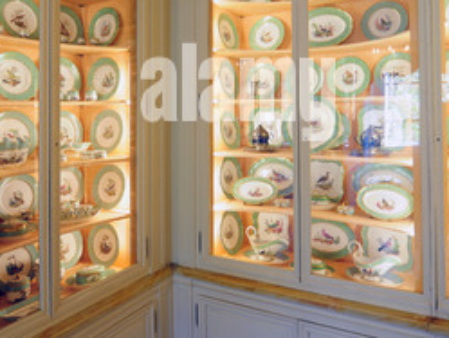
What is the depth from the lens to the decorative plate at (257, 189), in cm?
194.3
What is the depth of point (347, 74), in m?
1.718
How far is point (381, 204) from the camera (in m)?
1.616
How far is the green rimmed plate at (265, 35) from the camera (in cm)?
191.1
